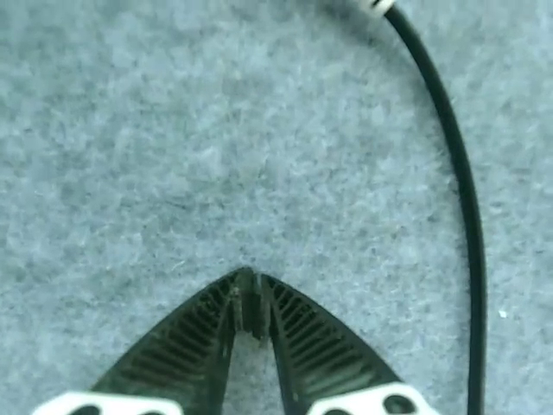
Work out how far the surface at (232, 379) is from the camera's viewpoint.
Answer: Close to 4.8 inches.
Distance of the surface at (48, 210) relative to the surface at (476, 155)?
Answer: Approximately 4.9 inches.
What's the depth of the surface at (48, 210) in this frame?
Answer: About 4.3 inches from the camera.
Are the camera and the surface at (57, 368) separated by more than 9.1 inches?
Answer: No.
